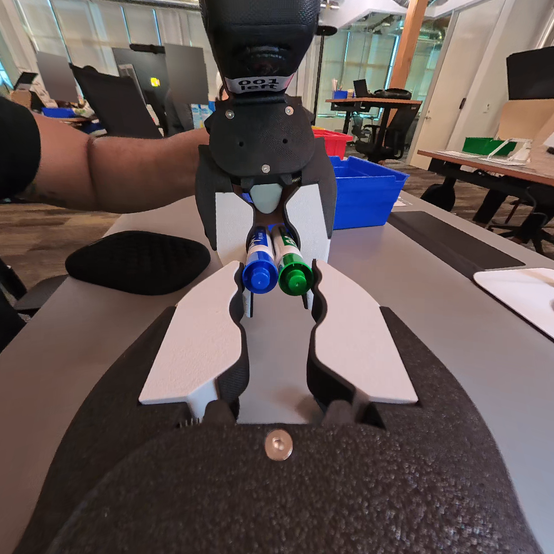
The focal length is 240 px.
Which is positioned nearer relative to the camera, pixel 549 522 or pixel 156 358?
pixel 156 358

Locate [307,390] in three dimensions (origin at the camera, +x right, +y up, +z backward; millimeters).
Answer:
(26, -97, -200)

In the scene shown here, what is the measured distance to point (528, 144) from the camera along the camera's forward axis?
1491mm

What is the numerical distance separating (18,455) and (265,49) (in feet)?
0.904

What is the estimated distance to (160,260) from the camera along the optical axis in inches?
12.86

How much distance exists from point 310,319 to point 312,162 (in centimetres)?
16.4

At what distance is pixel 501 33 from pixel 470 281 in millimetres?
5471

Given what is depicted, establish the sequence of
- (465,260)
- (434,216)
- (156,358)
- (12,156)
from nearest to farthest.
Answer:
(156,358) < (12,156) < (465,260) < (434,216)

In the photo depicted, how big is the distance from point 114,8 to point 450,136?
6983 mm

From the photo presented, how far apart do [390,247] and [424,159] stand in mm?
5939

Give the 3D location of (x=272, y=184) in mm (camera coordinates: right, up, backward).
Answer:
(-3, 71, -183)

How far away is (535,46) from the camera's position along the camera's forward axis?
11.161ft

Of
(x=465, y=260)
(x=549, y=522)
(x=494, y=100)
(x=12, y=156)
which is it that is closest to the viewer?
(x=549, y=522)

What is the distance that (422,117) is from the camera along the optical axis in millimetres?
4803

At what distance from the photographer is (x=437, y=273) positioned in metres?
0.357

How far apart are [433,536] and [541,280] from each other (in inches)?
18.70

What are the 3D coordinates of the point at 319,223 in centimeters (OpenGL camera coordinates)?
(3.1, 3.9, -17.2)

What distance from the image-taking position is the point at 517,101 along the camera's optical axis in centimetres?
143.5

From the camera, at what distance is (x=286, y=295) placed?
0.994 ft

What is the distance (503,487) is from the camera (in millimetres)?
46

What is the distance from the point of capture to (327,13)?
4.903m

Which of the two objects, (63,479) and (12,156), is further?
(12,156)

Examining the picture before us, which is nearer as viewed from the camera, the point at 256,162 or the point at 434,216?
the point at 256,162
